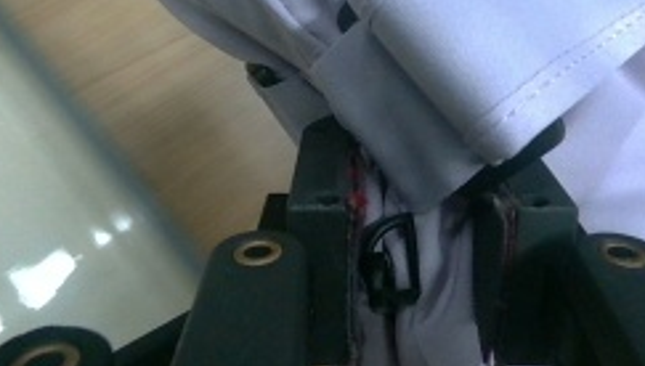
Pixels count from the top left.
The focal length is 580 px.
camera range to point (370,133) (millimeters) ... 87
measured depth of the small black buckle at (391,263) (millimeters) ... 90
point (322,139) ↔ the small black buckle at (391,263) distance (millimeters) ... 23
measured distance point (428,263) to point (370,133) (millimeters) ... 22
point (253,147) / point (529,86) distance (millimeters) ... 195
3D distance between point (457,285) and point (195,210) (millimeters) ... 171
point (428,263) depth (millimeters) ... 91
